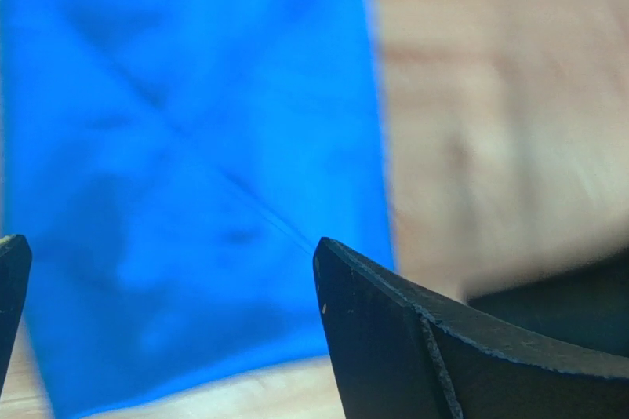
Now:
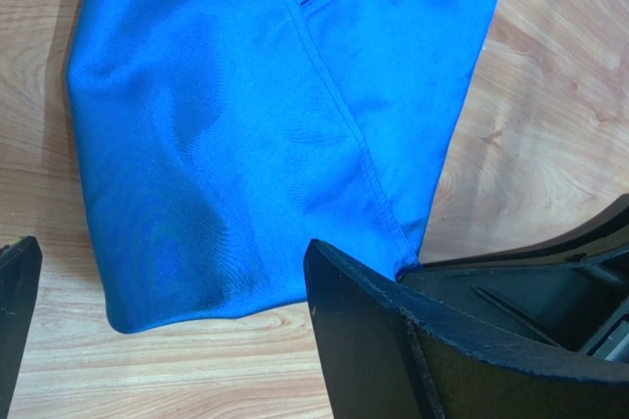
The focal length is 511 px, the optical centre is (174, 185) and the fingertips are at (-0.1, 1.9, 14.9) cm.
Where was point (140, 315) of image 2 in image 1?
[88, 407]
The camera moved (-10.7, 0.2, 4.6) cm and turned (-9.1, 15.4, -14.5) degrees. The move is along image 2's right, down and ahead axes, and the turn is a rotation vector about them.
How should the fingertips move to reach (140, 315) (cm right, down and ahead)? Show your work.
Match in image 1: (88, 407)
Lens distortion: small
With the camera's turn undone = (88, 407) rotated by (9.1, -15.4, 14.5) degrees = (-101, 286)
Shift in x = -101 - 140 = -241 px
Pixels from centre = -101 - 174 = -275 px
Depth = (focal length · move right - pixels from centre · move ahead) / shift = (511 · (-10.7) - (-275) · 4.6) / (-241) = (-5467.7 - (-1265)) / (-241) = -4202.7 / (-241) = 17.4 cm
Right of the camera = (x - centre x) · depth / focal length = (140 - 174) · 17.4 / 511 = -1.2 cm
Down from the camera = (y - centre y) · depth / focal length = (315 - 185) · 17.4 / 511 = 4.4 cm
Offset = (right, down, depth) - fingertips = (-1.2, 4.4, 17.4) - (-0.1, 1.9, 14.9) = (-1.1, 2.5, 2.5) cm
Between the fingers? no
